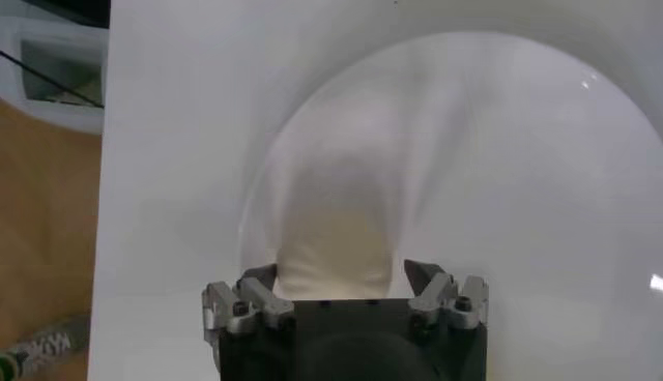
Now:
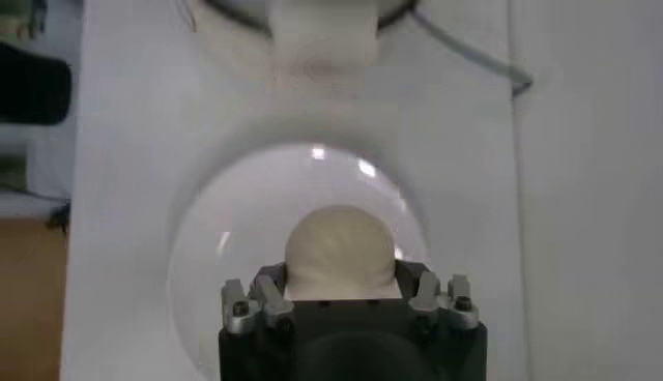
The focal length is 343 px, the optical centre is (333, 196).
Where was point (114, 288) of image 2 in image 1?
[162, 243]
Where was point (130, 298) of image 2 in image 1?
[183, 261]
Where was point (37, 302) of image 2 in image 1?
hidden
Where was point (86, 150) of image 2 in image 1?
[128, 21]
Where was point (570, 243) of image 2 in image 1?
out of view
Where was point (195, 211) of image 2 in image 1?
[289, 136]
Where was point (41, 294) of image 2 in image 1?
hidden
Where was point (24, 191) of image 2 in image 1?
[99, 104]
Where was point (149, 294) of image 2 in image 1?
[211, 259]
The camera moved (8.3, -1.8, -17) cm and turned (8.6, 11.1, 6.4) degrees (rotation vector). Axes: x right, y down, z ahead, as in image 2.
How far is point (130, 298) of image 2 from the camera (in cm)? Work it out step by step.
Same point in image 1: (183, 261)
Lens distortion: small
With the camera's turn undone = (183, 261) rotated by (-8.6, -11.1, -6.4) degrees = (98, 351)
Parallax in y = 351 - 298 = 53 px
Pixels from centre = 351 - 196 = 155 px
Depth = (focal length * move down - pixels from centre * move ahead) / parallax = (343 * (-1.8) - 155 * (-17)) / 53 = (-617.4 - (-2635)) / 53 = 2017.6 / 53 = 38.1 cm
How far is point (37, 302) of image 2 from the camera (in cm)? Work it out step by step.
Same point in image 1: hidden, so can't triangulate
Depth by eye ~ 100.6 cm
